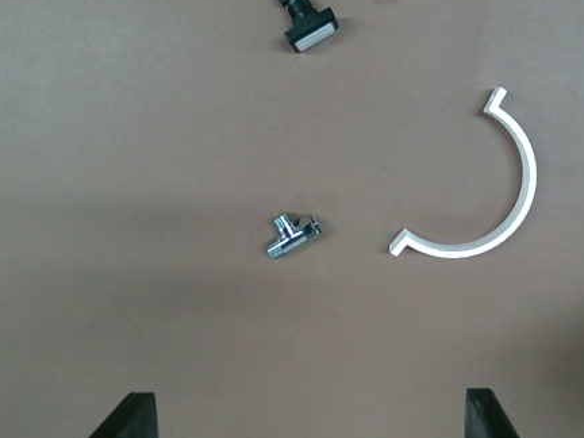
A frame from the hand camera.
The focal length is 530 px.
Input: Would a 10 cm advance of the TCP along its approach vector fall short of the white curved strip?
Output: yep
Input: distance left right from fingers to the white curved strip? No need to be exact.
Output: Should be 12 cm to the right.
